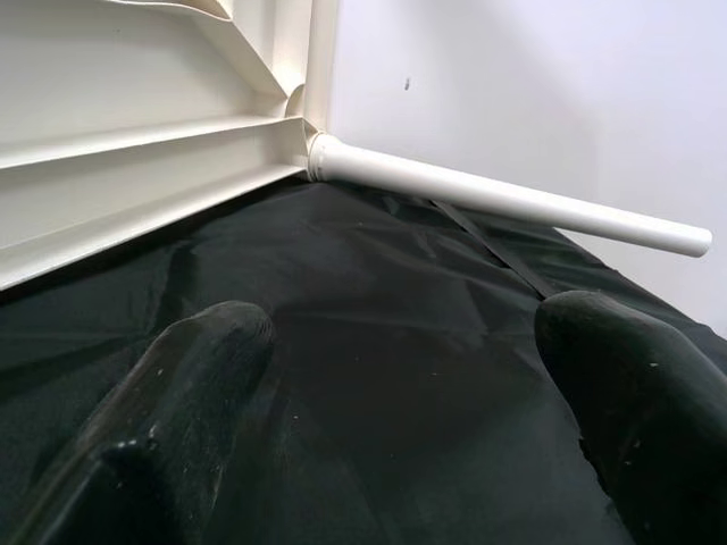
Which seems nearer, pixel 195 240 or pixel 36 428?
pixel 36 428

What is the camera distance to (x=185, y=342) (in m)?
0.074

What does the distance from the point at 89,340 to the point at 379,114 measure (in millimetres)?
416

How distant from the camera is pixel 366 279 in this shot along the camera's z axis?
0.299 m

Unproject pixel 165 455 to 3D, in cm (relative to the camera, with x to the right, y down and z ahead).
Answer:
(-2.5, 2.4, 5.9)

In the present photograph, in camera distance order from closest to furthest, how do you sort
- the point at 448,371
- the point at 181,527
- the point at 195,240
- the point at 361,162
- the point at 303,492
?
the point at 181,527, the point at 303,492, the point at 448,371, the point at 195,240, the point at 361,162

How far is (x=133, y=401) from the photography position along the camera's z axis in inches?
2.44

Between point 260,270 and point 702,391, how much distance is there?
0.252 metres

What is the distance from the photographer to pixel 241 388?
84mm

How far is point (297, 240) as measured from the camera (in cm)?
33.7

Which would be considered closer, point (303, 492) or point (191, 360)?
point (191, 360)

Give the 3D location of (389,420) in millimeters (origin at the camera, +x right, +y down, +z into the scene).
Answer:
(11, 64, 192)

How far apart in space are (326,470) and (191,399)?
0.111m

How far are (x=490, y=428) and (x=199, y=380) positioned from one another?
6.27 inches

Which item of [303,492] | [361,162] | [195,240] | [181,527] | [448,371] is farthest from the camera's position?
[361,162]

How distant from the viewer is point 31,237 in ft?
0.672

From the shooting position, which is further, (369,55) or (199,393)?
(369,55)

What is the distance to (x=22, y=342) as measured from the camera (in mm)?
190

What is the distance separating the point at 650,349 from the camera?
0.069 m

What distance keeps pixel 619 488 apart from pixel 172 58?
0.274 m

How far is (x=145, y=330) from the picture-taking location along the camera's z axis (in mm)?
213

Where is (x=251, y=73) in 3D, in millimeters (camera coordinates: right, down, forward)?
(-79, -138, 325)

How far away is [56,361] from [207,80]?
0.190 meters
